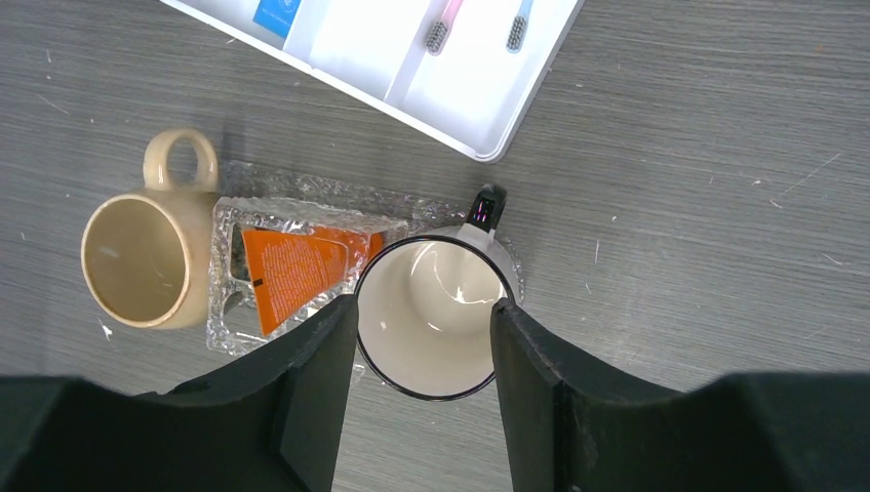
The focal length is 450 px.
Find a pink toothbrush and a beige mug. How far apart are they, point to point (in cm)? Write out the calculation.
Pink toothbrush: pixel (436, 40), depth: about 30.6 cm
Beige mug: pixel (146, 240), depth: about 32.1 cm
Gap in the image plane: about 25.2 cm
Depth gap = 32.1 - 30.6 = 1.5 cm
Straight-line distance = sqrt(gap in the image plane^2 + depth gap^2) = sqrt(25.2^2 + 1.5^2) = 25.2 cm
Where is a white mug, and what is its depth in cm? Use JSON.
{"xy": [436, 279], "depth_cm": 31.9}
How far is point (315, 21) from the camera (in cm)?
31.6
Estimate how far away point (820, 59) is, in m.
0.261
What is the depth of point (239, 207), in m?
0.266
